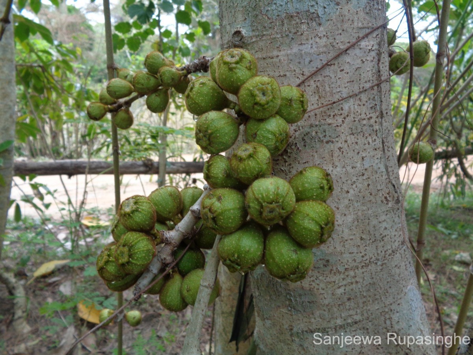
1. Range to the point at column 339, row 110?
38.2cm
2. What's the length of the vector from the cluster of figs at pixel column 233, row 192 to the small green fruit at pixel column 286, row 256?
6.0cm
3. Estimate depth: the fig cluster at pixel column 141, row 86.
45.5cm
4. Give the depth of the cluster of figs at pixel column 233, row 192 relative to the camera.
34.5cm
5. How far does the camera sit from the point at column 319, row 60?
37.9cm
6. How far are the fig cluster at pixel column 141, row 86 and the yellow fallen leaf at pixel column 47, row 268 from each other?
85.6cm
7. Could you estimate how far the small green fruit at pixel column 286, row 256 is from the camera?
33.4cm
